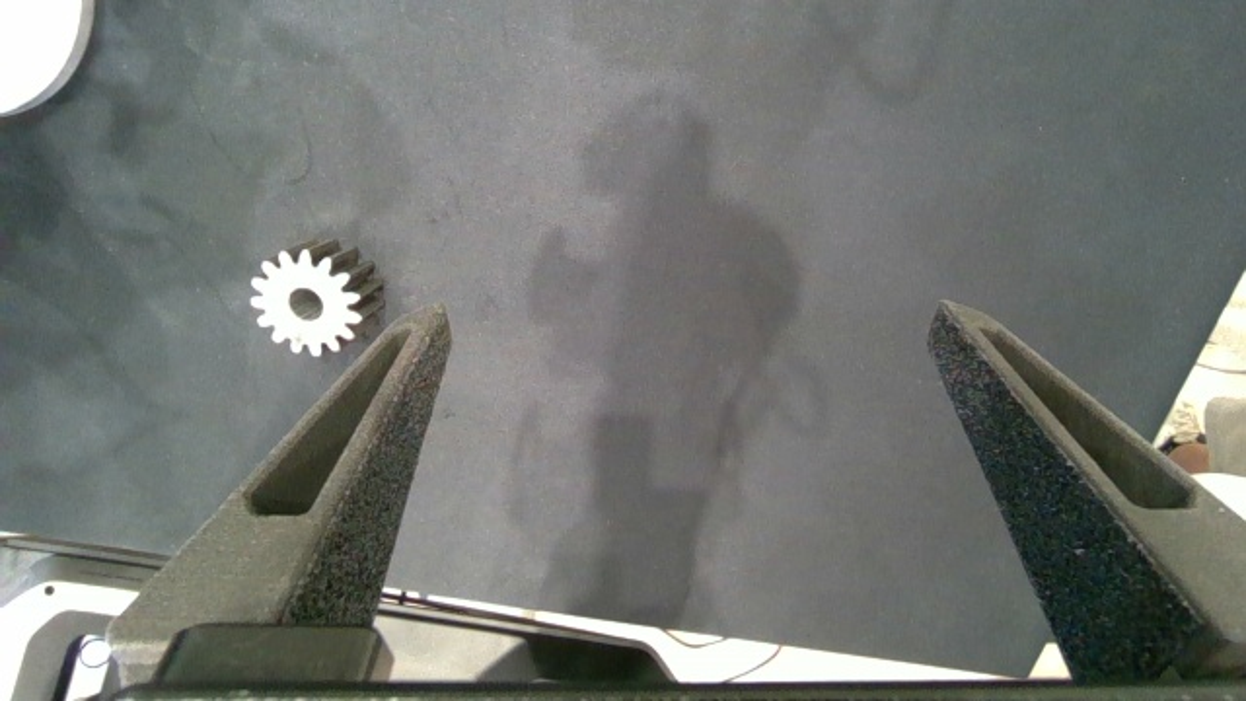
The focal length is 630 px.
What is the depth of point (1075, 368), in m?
0.323
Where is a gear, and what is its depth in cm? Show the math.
Position in the image: (318, 300)
Opposite edges: (273, 334), (357, 250)
Span in the image = √((357 - 273)² + (334 - 250)²) = 119 px
Actual span ≈ 5.4 cm
Distance from the camera = focal length · actual span / span in the image = 630 · 5.4 / 119 = 28.6 cm
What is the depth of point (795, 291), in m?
0.312
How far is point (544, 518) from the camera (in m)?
0.359
